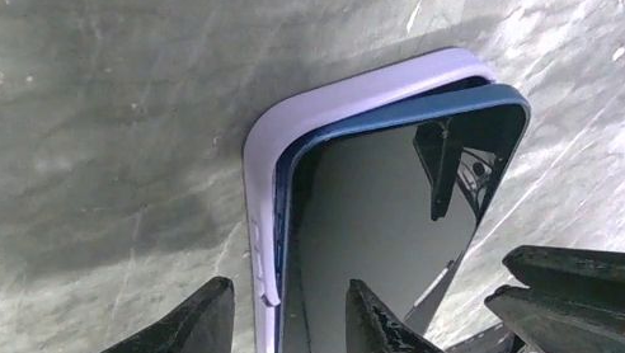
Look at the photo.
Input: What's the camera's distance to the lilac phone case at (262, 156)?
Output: 13.3 centimetres
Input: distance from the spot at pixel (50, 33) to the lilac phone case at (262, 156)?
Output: 5.4 centimetres
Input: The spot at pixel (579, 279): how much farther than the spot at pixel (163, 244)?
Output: 3.3 centimetres
